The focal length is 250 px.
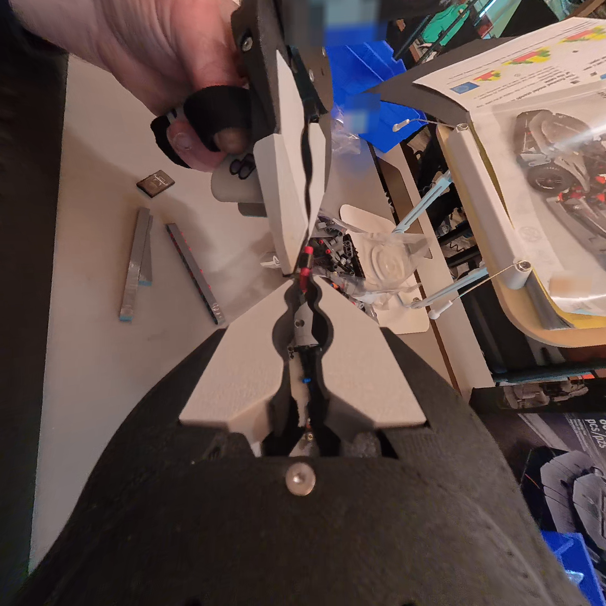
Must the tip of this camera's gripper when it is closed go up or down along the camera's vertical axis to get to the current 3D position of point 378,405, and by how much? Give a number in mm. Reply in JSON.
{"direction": "down", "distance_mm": 42}

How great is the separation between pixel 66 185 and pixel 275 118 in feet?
0.64

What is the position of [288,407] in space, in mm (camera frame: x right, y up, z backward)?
(-14, -100, -243)

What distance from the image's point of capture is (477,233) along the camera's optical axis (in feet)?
0.95

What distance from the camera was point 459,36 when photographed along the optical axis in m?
2.22

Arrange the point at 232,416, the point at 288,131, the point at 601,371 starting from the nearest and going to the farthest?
the point at 232,416, the point at 288,131, the point at 601,371

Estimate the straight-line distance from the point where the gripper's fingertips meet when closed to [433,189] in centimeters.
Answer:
32.1

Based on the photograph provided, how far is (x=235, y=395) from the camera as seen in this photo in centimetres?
7.0

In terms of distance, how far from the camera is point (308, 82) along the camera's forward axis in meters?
0.15

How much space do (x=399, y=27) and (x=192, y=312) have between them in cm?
274.1

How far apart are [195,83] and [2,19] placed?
141 mm

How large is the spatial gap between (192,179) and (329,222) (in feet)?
0.57

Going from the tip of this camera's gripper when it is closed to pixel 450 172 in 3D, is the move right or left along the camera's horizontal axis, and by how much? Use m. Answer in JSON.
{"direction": "right", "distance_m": 0.188}

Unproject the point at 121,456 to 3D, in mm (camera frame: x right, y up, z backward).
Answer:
(-40, -34, -56)

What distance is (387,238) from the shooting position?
1.479 feet

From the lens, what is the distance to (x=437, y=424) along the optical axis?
64 millimetres

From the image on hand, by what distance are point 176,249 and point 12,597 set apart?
21.9 centimetres

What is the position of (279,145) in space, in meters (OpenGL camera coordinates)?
(-0.011, 0.073, -0.117)

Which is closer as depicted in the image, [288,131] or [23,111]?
[288,131]

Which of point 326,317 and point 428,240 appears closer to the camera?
point 326,317

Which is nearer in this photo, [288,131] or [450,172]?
[288,131]

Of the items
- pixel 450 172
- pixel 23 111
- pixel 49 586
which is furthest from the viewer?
pixel 450 172

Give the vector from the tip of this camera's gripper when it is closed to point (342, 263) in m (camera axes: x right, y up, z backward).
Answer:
(0.053, 0.038, -0.189)

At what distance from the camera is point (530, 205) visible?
262mm

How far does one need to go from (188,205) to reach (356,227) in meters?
0.27

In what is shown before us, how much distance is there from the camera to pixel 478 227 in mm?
287

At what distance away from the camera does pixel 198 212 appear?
0.26m
